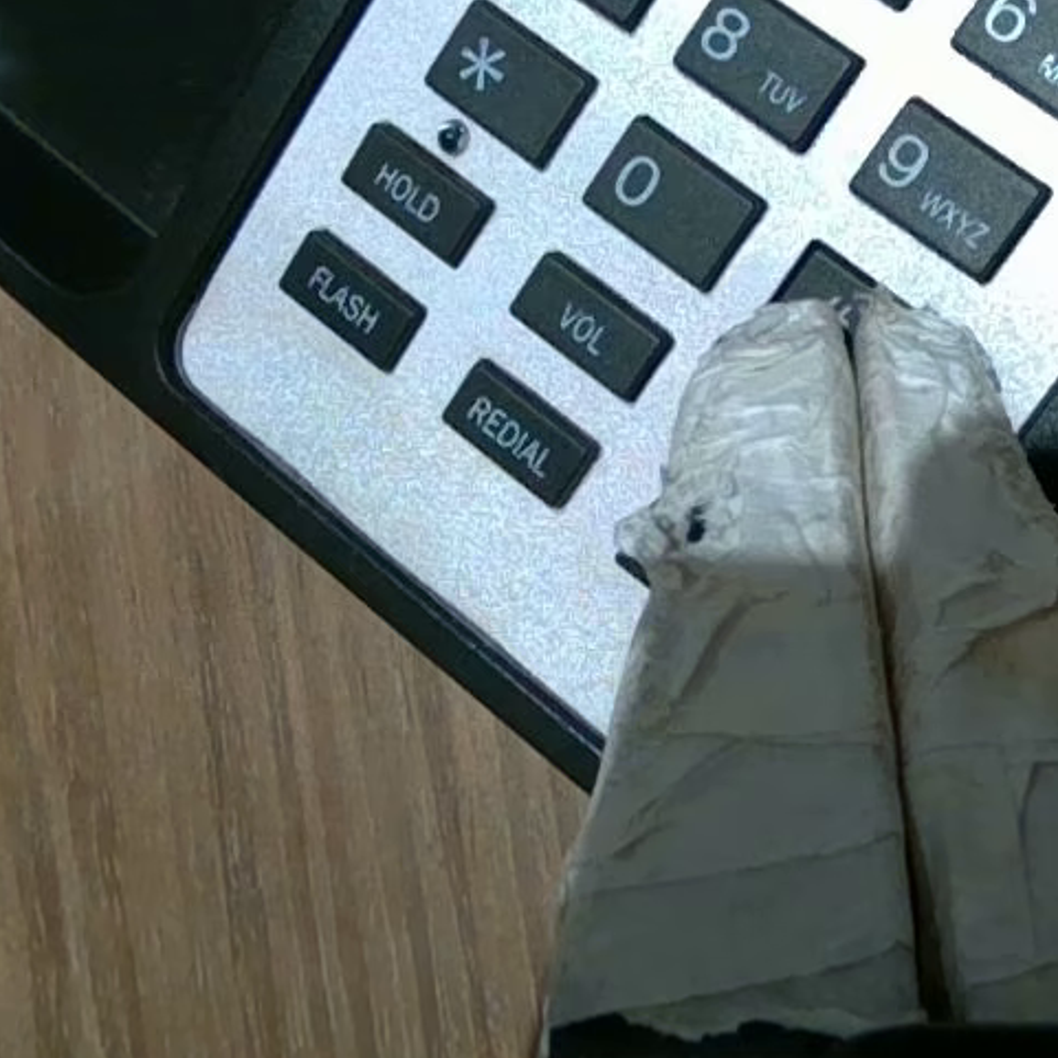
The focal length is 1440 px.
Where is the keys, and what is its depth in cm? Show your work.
Pixel: (766, 60)
Edges: (699, 16), (833, 109)
Apparent size = sqrt((833 - 699)^2 + (109 - 16)^2) = 163 px
Physical size ≈ 1.4 cm
Depth = focal length * physical size / apparent size = 1440 * 1.4 / 163 = 12.4 cm
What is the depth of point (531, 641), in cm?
12.9
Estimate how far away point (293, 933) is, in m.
0.166
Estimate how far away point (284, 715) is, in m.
0.168
